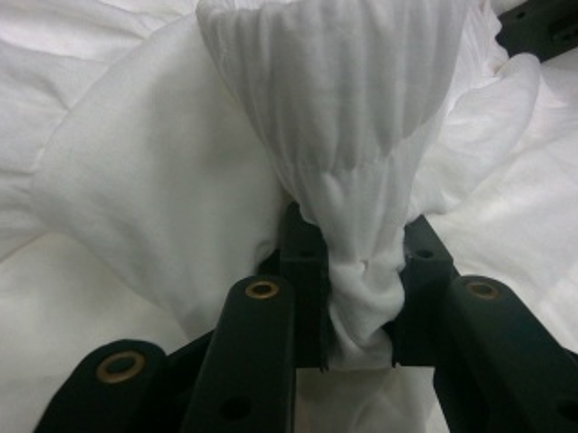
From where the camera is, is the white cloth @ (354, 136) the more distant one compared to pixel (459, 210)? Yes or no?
no
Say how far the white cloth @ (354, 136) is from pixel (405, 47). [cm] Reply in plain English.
Taking depth into account, the white cloth @ (354, 136) and pixel (405, 47) are 1.7 centimeters apart.
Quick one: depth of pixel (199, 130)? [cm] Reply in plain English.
Along the camera's viewing axis, pixel (199, 130) is 10.5 centimeters out.
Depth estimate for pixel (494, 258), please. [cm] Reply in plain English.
The depth of pixel (494, 258) is 11.8 centimeters.
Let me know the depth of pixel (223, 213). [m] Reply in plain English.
Pixel (223, 213) lies at roughly 0.102 meters from the camera.
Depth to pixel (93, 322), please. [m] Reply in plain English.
The distance between the lens and pixel (93, 322) is 0.102 meters.
